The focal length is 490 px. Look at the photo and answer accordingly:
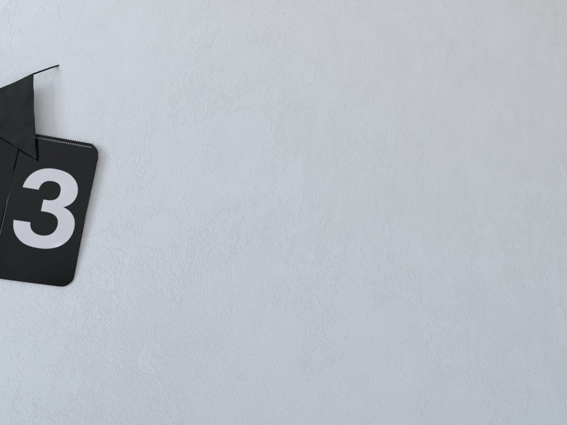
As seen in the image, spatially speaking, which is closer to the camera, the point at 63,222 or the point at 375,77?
the point at 63,222

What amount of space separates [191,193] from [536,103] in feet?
3.12

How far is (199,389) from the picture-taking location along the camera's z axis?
40.2 inches

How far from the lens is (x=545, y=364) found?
1.20 m

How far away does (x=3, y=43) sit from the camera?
1.05 meters

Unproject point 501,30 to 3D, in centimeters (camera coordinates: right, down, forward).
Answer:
(59, -51, 133)

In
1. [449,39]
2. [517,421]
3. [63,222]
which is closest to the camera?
[63,222]

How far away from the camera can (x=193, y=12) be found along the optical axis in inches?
45.3

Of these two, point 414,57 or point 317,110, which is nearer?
point 317,110

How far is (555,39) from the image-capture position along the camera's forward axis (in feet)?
4.49

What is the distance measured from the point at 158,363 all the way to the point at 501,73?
112 centimetres

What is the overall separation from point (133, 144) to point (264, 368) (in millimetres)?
562

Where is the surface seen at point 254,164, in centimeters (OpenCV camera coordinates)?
(-7, -12, 112)

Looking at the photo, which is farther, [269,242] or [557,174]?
[557,174]

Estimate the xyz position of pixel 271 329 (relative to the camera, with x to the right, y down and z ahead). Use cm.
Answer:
(-3, 25, 107)

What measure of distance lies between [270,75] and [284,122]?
118 mm

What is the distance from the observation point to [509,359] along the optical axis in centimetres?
118

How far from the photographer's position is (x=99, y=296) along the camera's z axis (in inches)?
39.7

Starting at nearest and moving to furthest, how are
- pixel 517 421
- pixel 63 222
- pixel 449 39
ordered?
pixel 63 222, pixel 517 421, pixel 449 39

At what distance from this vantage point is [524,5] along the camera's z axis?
4.48 ft

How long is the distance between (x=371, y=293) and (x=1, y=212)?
81 cm

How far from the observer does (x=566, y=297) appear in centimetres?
125

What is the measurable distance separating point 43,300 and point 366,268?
693 millimetres
